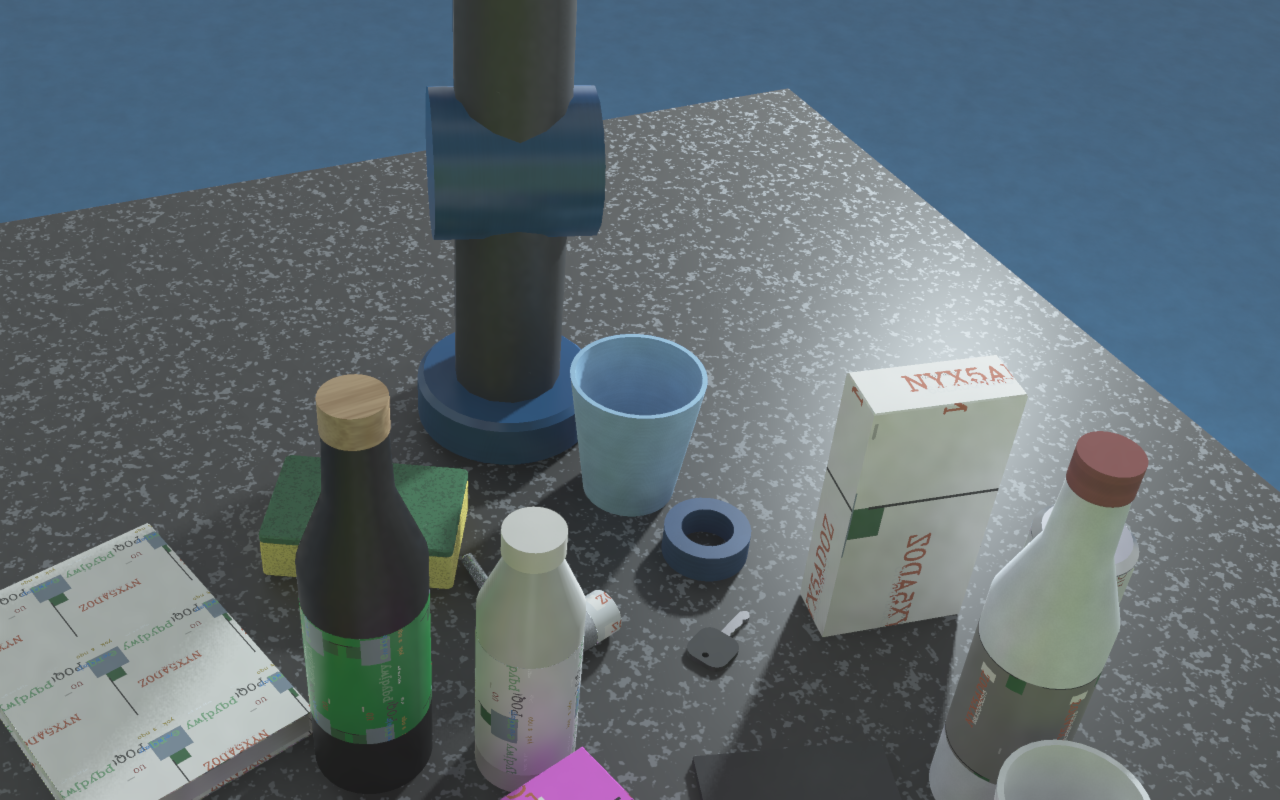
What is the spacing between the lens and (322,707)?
2.217 feet

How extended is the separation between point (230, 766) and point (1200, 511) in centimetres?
62.2

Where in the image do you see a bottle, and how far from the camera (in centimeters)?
(364, 601), 62.2 centimeters

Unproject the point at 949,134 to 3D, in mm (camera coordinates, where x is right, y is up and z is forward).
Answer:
(690, 592, 3154)

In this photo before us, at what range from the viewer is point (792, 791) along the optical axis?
0.722 m

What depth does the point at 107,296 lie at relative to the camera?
1016 mm

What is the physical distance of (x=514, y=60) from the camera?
0.763 meters

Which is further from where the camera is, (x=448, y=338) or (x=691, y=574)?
(x=448, y=338)

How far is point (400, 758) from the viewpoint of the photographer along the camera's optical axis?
0.698 m

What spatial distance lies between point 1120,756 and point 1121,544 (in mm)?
140

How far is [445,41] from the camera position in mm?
3324

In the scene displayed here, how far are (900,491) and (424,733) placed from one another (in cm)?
27.7

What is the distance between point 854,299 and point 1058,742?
19.55 inches

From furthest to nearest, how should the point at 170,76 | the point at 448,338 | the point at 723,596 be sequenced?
1. the point at 170,76
2. the point at 448,338
3. the point at 723,596

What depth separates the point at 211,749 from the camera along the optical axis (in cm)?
70.0

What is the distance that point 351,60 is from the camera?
126.32 inches

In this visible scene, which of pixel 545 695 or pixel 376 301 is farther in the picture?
pixel 376 301

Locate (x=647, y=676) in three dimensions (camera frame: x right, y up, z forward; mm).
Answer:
(4, -153, 781)
